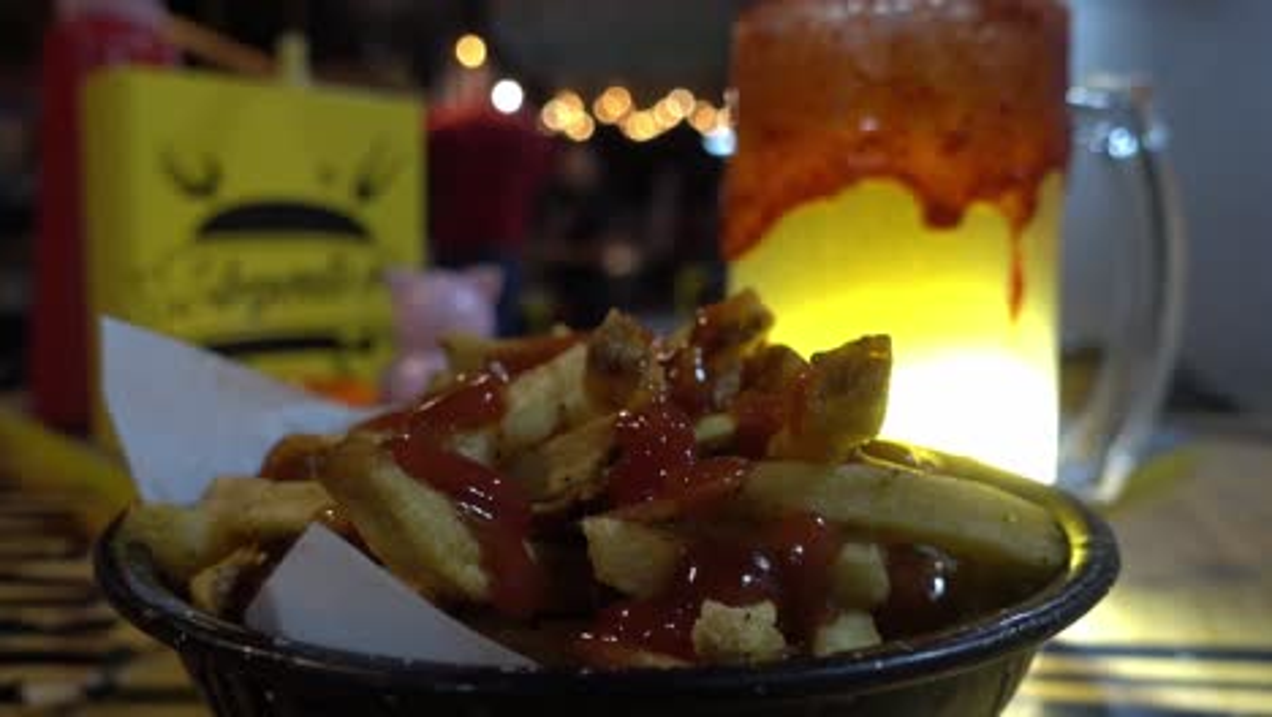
Along the camera's viewing axis, the french fry @ <911, 509> is 33.2 cm out.
Depth comparison of the black bowl rim and the glass mug handle: the farther is the glass mug handle.
The straight-line distance between the glass mug handle @ <1137, 291> and the black bowl rim @ <778, 677> is 26.3 cm.
The difference in camera distance, point <468, 164> minus point <642, 492>, is 37.9 cm.
